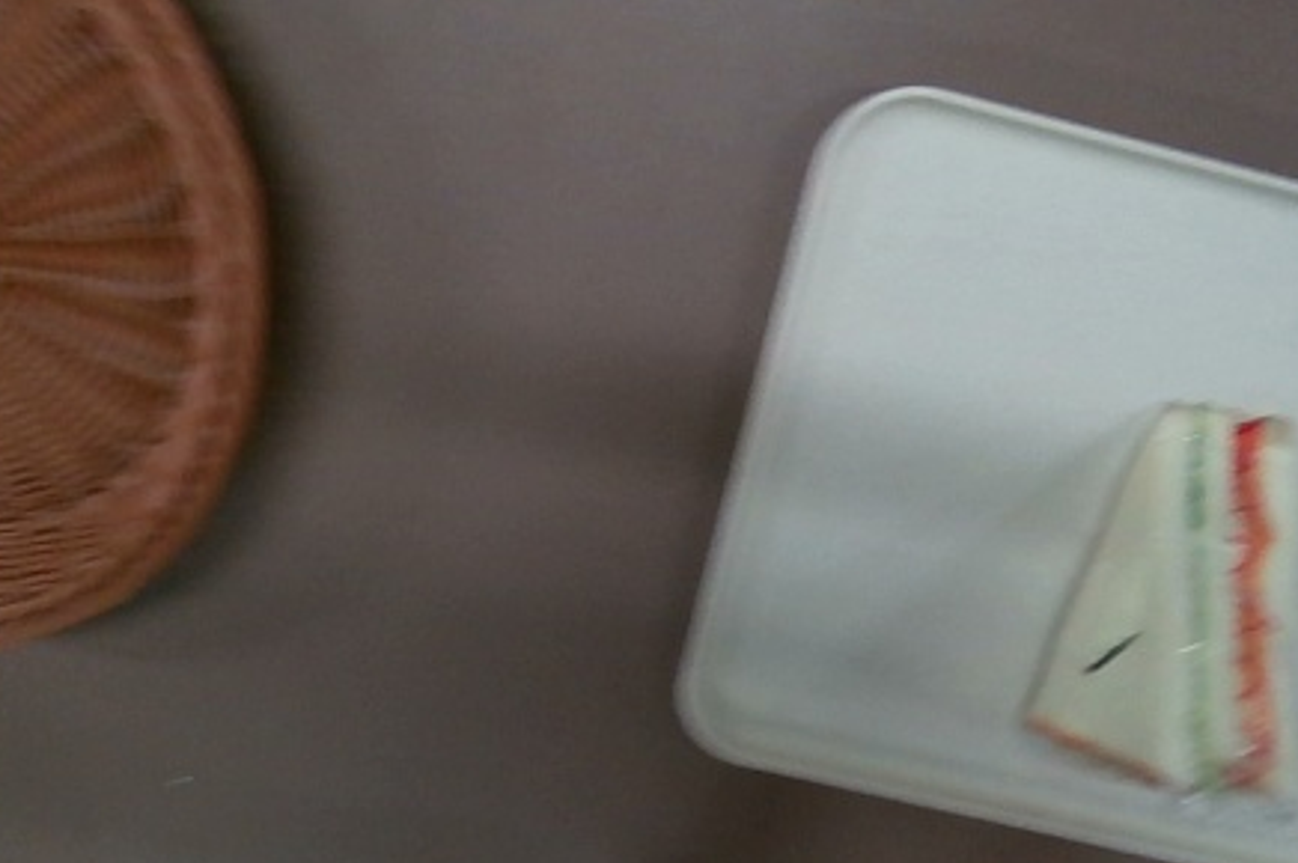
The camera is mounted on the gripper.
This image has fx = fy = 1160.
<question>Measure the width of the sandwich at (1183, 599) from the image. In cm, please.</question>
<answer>7.9 cm</answer>
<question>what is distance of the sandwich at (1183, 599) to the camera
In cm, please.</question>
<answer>40.1 cm</answer>
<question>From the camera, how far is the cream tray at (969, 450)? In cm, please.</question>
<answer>43.8 cm</answer>
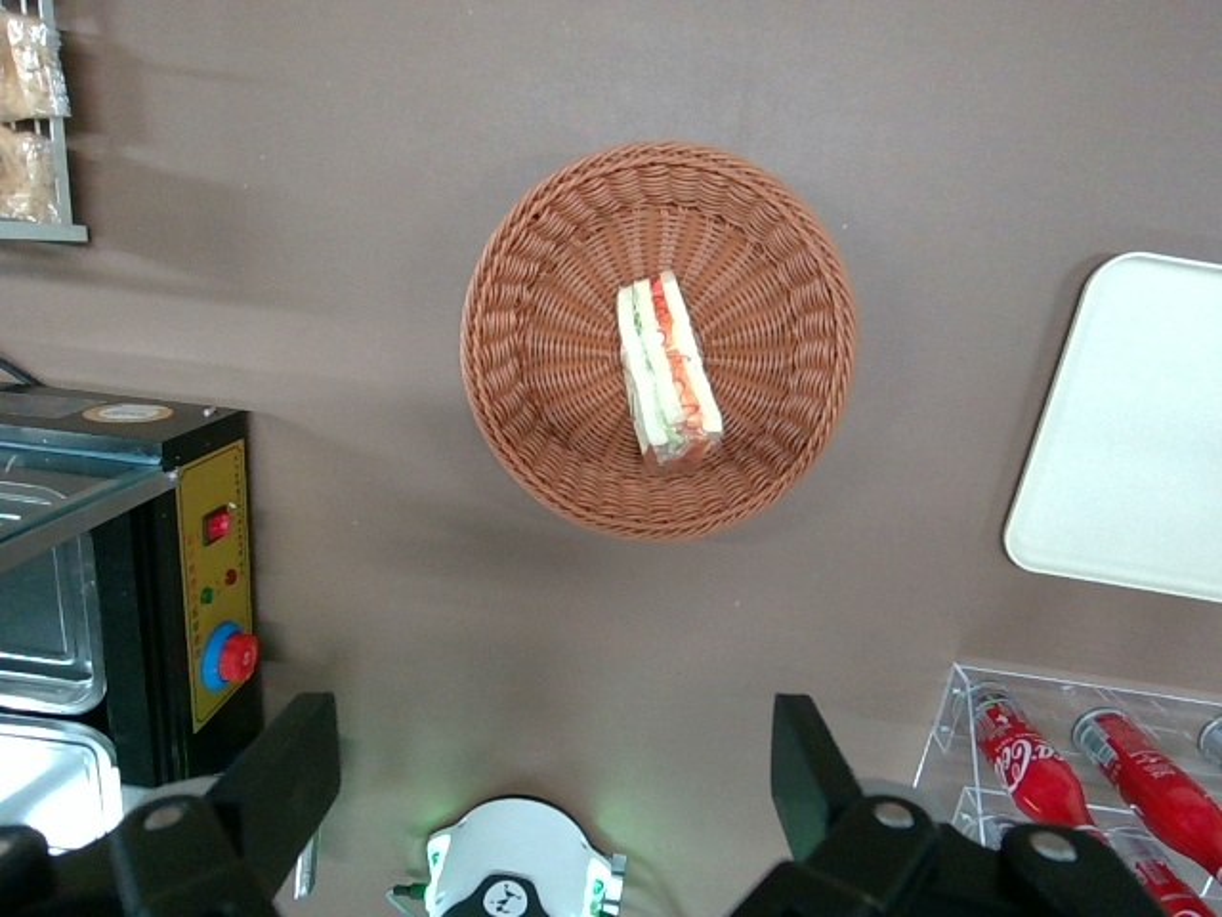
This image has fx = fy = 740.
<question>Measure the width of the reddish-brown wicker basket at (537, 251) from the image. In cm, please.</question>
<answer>28.8 cm</answer>
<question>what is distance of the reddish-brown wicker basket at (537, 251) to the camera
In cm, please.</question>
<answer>56.3 cm</answer>
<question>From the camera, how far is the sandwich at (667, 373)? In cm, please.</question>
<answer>50.4 cm</answer>
